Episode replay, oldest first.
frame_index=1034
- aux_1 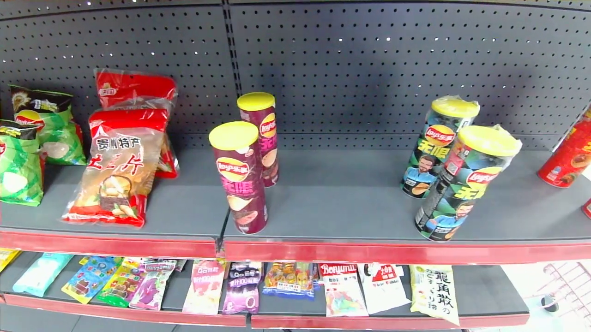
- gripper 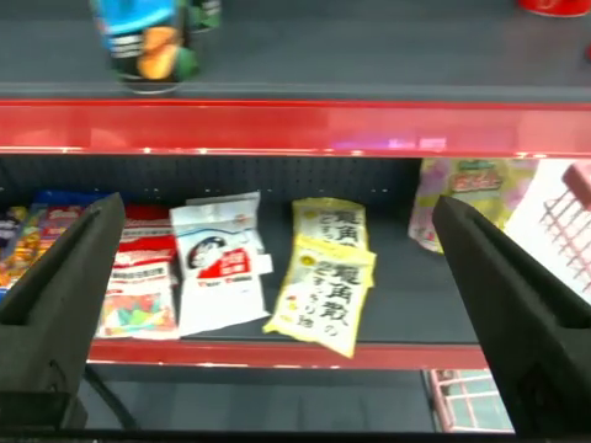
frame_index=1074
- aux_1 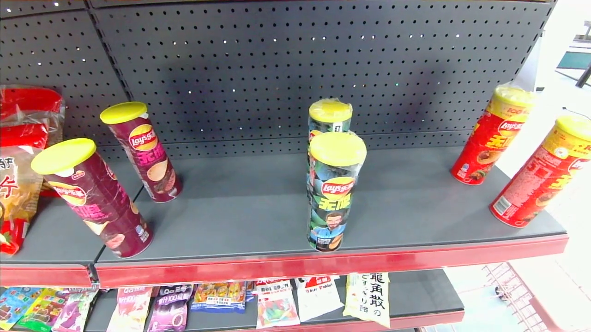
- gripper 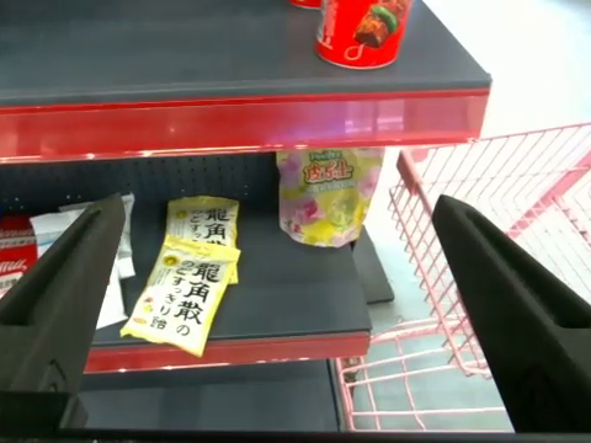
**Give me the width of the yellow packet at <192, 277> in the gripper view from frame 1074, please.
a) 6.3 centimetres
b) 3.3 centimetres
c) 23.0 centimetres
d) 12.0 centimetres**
d)

